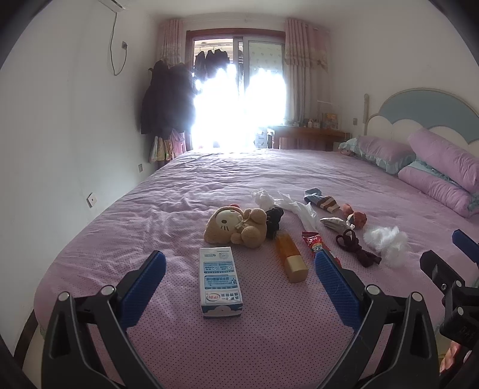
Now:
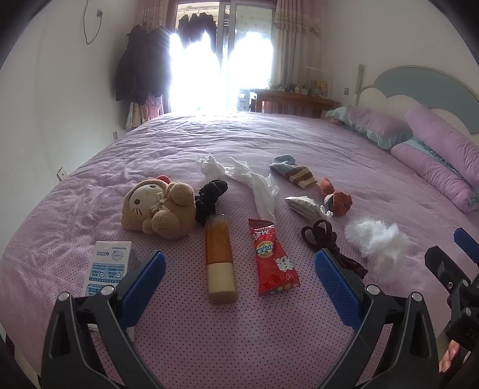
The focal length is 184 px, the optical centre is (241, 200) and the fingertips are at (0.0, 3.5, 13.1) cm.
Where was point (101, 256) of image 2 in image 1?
[209, 257]
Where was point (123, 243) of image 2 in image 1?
[224, 248]
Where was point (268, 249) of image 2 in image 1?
[320, 247]
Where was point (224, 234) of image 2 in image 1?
[290, 240]
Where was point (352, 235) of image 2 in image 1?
[369, 240]
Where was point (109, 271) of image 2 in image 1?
[220, 266]
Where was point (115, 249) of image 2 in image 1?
[220, 252]
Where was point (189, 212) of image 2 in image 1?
[264, 228]
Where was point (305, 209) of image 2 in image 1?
[336, 224]
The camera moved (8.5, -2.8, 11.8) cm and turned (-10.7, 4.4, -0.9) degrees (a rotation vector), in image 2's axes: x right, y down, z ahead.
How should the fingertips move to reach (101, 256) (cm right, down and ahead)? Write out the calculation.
Same point in image 1: (209, 257)
Lens distortion: too large to triangulate
Depth: about 15.2 cm
Right of the camera: about -15.3 cm
Down from the camera: about 6.2 cm
Offset = (right, down, depth) - fingertips = (-15.3, 6.2, 15.2) - (0.0, 3.5, 13.1) = (-15.3, 2.7, 2.1) cm
Would closing now pinch that exact spot? no
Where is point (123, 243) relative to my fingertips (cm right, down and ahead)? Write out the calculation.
Same point in image 1: (224, 248)
Lens distortion: too large to triangulate
Depth: about 17.3 cm
Right of the camera: about -13.2 cm
Down from the camera: about 4.9 cm
Offset = (right, down, depth) - fingertips = (-13.2, 4.9, 17.3) - (0.0, 3.5, 13.1) = (-13.2, 1.4, 4.2) cm
Would closing now pinch that exact spot? no
